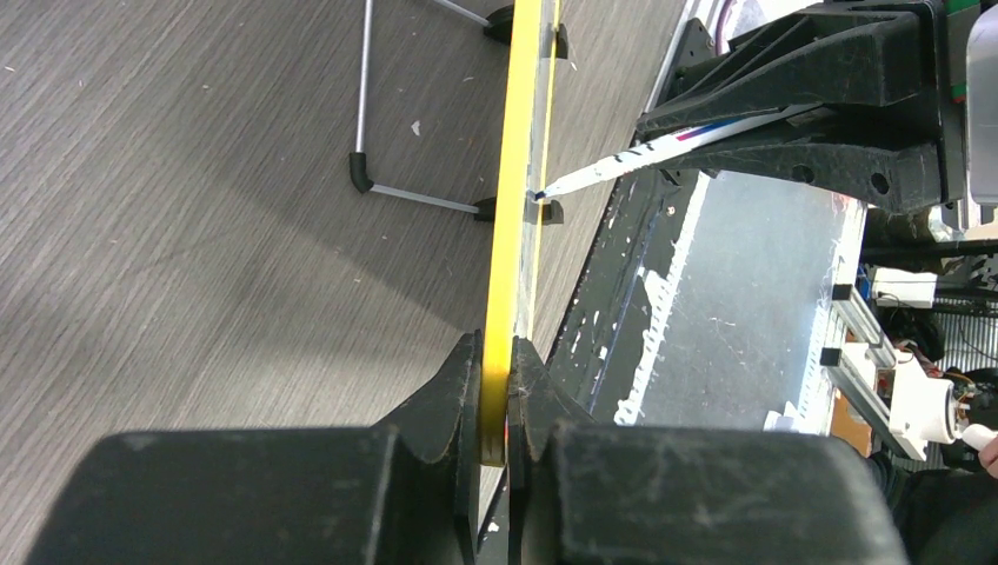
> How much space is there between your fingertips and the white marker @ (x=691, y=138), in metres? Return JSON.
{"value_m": 0.137}
